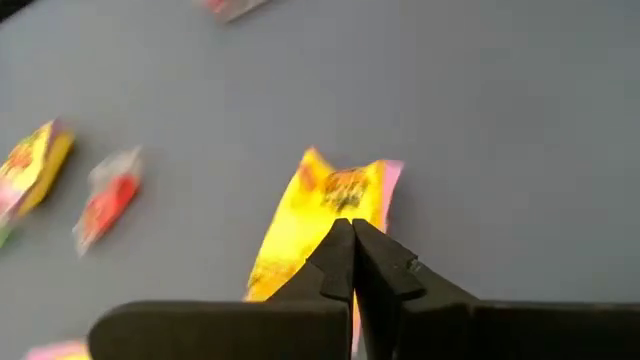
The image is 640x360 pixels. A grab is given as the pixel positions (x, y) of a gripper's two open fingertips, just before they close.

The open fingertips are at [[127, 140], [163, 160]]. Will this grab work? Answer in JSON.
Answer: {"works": false, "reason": "slips"}

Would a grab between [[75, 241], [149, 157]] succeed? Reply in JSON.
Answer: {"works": false, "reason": "slips"}

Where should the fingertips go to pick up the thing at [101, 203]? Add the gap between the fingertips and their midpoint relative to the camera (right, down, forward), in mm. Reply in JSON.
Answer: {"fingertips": [[89, 177], [140, 224]], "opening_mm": 74, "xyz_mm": [-142, 11, 217]}

